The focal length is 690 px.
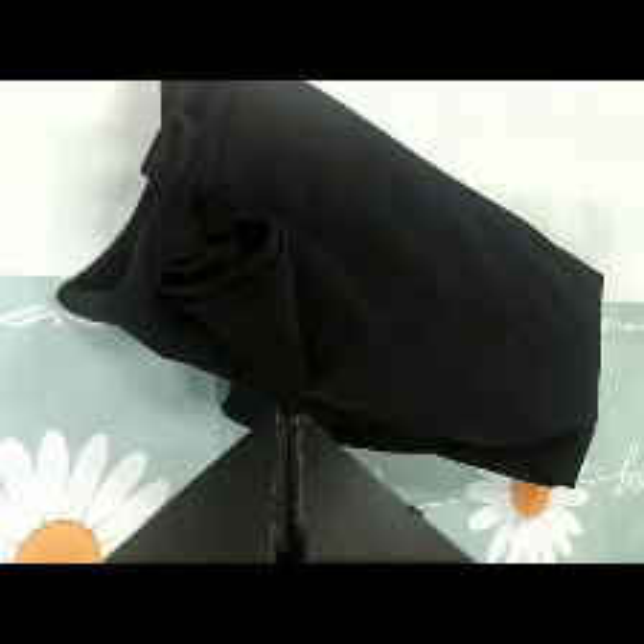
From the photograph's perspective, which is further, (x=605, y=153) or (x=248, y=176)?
(x=605, y=153)

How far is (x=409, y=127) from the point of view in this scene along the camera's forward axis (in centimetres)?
44.7

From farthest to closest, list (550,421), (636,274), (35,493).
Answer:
(636,274), (550,421), (35,493)

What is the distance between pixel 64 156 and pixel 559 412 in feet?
1.067

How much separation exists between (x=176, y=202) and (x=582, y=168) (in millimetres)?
337

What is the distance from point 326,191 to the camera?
37.8cm

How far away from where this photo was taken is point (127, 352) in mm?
341

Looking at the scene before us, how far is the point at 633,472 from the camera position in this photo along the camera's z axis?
20.93 inches

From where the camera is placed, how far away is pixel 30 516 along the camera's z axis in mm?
310

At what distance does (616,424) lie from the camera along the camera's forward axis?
526 millimetres

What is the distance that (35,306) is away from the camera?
12.65 inches

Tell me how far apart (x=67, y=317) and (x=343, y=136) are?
0.585ft

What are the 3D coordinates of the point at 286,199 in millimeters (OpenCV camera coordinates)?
(-8, -71, 369)

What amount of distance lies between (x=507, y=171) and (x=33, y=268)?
329 millimetres

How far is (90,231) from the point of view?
1.106ft

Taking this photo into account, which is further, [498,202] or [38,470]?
[498,202]

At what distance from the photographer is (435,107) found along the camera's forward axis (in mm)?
459

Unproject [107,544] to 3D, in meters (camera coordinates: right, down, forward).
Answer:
(-0.091, 0.100, 0.326)

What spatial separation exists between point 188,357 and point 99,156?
109 millimetres

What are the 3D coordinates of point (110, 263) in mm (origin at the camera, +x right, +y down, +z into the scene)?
(-93, -34, 339)

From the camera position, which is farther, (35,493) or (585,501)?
(585,501)

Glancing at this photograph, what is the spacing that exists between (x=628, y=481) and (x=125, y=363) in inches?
15.67

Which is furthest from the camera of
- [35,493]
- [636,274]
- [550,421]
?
[636,274]
